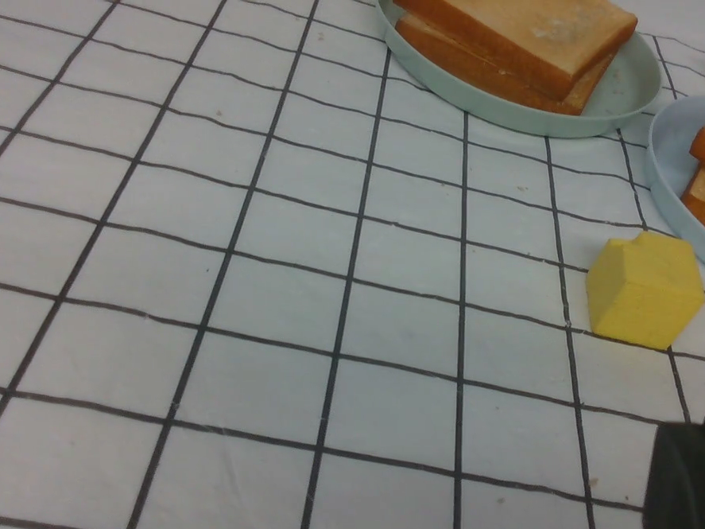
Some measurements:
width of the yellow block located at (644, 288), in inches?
2.1 in
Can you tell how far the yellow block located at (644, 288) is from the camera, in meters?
0.296 m
